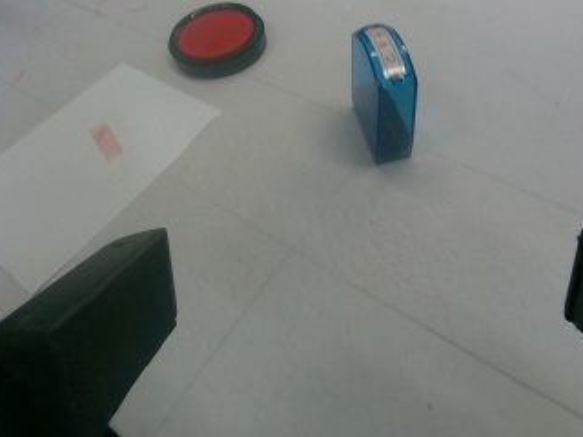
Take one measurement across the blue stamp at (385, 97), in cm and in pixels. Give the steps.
Real size: about 6.9 cm
Edge pixels: (385, 26), (385, 162)
Size in the image = 162 - 26 = 136 px
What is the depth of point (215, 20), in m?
0.289
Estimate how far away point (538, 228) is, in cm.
19.7
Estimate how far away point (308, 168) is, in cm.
22.8
